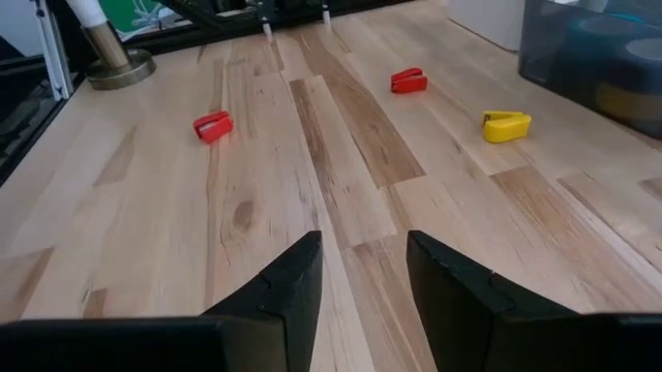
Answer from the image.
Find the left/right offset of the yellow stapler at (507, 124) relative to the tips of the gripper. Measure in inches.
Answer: right 5.3
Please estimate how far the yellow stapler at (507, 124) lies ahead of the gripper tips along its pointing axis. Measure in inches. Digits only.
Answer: 7.6
